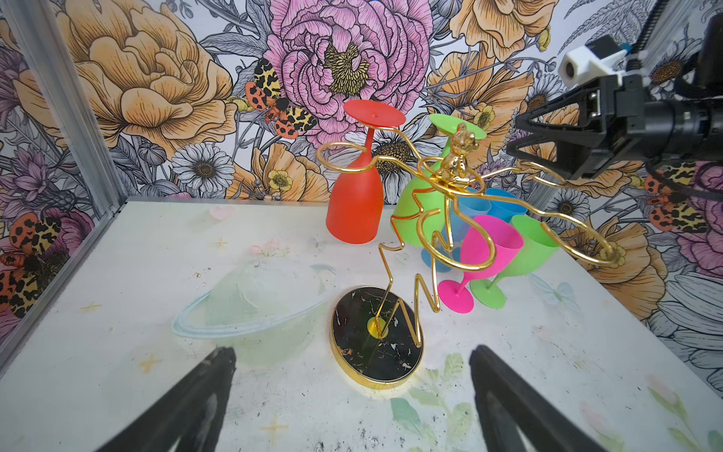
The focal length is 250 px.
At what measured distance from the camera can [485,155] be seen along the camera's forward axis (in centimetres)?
72.3

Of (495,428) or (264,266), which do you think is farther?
(264,266)

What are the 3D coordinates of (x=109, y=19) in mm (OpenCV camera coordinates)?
(-393, -299, 410)

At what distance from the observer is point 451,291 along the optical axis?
52.8 centimetres

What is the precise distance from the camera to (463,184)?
0.242 metres

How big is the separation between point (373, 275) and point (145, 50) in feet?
1.843

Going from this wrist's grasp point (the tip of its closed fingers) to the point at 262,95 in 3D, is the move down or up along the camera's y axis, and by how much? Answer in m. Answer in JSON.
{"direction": "up", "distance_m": 0.284}

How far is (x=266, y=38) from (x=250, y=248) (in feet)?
1.222

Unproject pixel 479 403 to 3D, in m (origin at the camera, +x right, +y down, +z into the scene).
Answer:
(0.047, 0.065, 0.095)

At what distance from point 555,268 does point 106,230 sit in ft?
3.324

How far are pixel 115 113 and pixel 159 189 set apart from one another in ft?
0.537

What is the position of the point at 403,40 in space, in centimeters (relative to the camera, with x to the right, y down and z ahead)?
(10.4, -33.5, 51.4)

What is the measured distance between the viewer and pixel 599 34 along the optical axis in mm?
585

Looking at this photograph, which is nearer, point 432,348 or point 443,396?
point 443,396

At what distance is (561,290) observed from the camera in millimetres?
595

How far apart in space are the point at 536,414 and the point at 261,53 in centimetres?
57.7

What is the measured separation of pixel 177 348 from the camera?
35.8cm

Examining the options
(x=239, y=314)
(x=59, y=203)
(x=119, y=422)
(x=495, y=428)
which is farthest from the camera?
(x=59, y=203)

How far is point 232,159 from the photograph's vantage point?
0.588 metres

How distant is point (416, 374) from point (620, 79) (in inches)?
16.45

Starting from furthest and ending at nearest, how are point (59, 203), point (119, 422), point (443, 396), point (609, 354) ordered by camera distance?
point (609, 354), point (59, 203), point (443, 396), point (119, 422)

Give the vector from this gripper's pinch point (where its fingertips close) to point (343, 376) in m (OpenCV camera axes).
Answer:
(-0.012, 0.166, 0.276)

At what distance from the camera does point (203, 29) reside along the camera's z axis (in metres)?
0.442

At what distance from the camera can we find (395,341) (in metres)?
0.405

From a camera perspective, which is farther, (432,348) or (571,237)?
(571,237)

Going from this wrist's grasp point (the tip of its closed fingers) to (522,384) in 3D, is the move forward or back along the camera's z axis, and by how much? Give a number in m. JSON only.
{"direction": "back", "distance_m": 0.020}

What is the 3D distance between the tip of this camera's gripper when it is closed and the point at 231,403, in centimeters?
32.3
